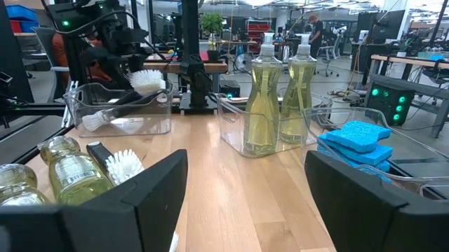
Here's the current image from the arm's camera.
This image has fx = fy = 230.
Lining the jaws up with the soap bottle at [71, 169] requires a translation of 225 millimetres to the left and 111 millimetres down.
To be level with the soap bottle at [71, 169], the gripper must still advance 177 millimetres.
